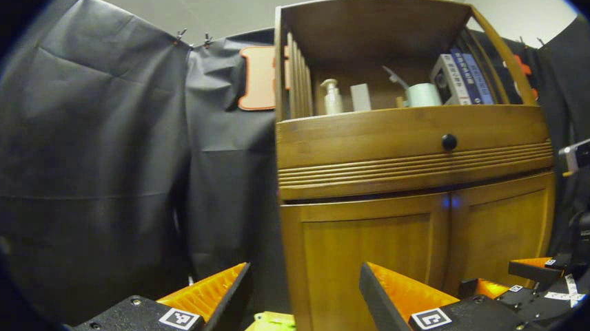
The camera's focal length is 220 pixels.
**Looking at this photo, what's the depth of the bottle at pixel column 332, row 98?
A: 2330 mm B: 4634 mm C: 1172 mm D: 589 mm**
D

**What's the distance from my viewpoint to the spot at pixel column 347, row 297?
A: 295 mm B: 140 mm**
A

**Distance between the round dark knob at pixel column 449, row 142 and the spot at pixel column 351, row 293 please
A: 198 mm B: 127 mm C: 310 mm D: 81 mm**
C

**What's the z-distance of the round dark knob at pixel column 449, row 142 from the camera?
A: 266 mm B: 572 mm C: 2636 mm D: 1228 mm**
A

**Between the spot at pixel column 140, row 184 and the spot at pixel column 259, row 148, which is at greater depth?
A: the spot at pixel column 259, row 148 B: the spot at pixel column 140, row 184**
A

